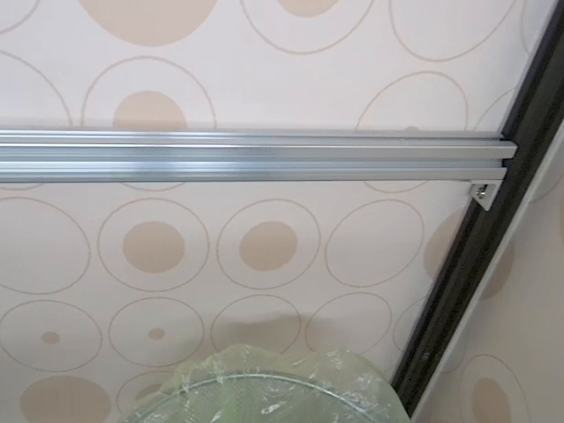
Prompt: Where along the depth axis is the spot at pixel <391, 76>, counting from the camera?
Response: 397 millimeters

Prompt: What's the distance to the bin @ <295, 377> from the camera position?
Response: 370 millimeters

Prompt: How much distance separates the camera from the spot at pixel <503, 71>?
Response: 420 millimeters

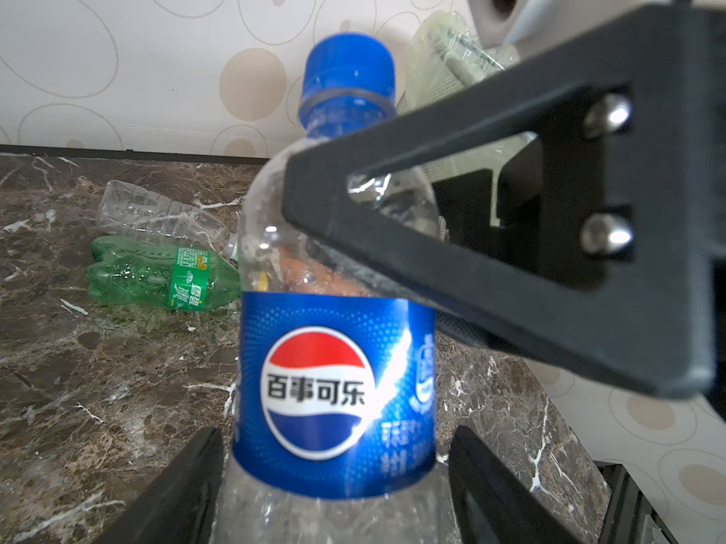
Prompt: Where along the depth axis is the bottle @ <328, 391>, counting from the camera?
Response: 68 millimeters

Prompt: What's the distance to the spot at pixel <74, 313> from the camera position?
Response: 260 millimeters

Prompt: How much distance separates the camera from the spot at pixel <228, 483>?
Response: 73 millimeters

